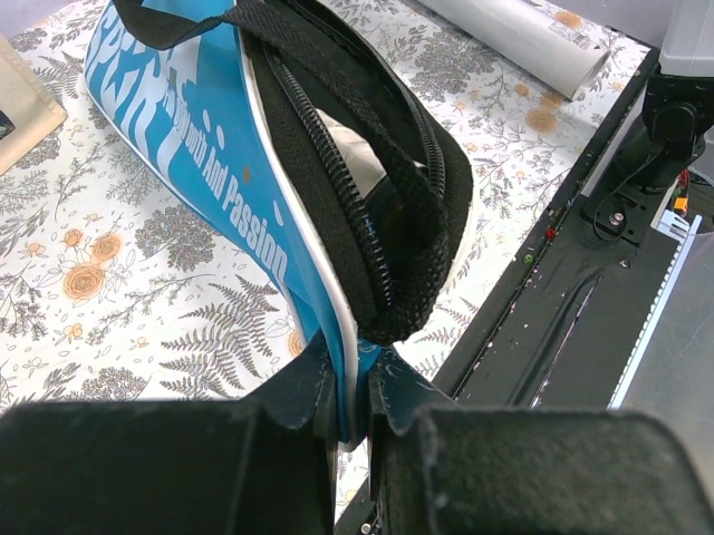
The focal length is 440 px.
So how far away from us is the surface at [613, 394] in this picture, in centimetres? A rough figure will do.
Approximately 40 cm
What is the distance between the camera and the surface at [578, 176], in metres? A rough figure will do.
Approximately 0.52 m
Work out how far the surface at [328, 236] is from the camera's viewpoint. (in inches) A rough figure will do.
Approximately 4 in
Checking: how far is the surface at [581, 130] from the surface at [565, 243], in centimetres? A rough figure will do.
Approximately 18 cm
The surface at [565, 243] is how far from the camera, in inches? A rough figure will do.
Approximately 19 in
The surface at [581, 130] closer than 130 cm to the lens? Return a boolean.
True
